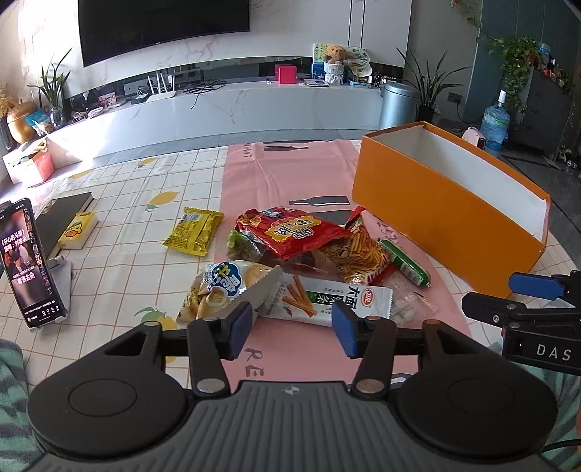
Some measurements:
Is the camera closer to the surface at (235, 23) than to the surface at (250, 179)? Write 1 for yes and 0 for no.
0
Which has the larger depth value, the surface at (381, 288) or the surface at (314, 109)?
The surface at (314, 109).
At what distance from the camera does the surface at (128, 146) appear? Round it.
1.6 m.
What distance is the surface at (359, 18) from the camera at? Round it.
1.4 m.
